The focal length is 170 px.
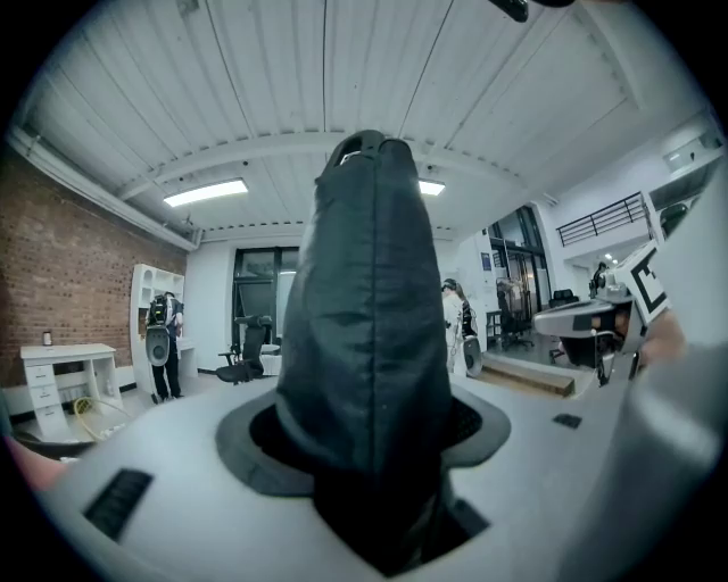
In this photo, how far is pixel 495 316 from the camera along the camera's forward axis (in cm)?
332.0

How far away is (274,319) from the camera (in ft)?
9.598

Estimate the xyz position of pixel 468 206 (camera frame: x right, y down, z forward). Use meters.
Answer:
(1.678, -1.356, 2.386)

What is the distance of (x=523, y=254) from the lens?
418.3cm

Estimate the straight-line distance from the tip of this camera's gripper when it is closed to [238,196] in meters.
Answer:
2.811

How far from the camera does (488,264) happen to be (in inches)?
138.36

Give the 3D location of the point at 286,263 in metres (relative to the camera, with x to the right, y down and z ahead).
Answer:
(-1.552, -0.523, 3.198)

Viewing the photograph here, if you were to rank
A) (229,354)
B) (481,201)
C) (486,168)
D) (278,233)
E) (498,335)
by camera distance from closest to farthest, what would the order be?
1. (486,168)
2. (229,354)
3. (481,201)
4. (278,233)
5. (498,335)

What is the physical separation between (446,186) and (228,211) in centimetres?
326.6

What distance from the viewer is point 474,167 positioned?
143.0 centimetres

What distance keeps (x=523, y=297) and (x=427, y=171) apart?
4552 millimetres

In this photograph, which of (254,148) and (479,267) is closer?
(254,148)

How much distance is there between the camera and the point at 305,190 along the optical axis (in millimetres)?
2026

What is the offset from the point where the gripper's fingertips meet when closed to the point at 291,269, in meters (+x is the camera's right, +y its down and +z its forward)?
(-1.439, -0.439, 3.100)

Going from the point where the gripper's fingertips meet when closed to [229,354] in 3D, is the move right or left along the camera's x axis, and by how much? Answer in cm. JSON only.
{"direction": "left", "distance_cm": 178.6}

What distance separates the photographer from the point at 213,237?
2.542 m

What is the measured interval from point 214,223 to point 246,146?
201.9 centimetres

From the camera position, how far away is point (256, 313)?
2979 millimetres

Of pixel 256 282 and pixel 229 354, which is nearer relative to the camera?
pixel 229 354

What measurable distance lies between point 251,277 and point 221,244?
2.861 feet

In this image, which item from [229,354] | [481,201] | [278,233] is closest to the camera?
[229,354]

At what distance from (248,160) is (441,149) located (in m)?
2.030

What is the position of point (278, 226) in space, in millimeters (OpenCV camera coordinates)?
(-1551, -1129, 2790)

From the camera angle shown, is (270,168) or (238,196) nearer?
(270,168)

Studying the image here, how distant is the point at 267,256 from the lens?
10.249ft

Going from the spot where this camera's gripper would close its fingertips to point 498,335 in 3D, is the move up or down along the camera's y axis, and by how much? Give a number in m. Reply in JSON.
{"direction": "down", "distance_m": 0.988}

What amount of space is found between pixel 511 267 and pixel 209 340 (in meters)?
7.283
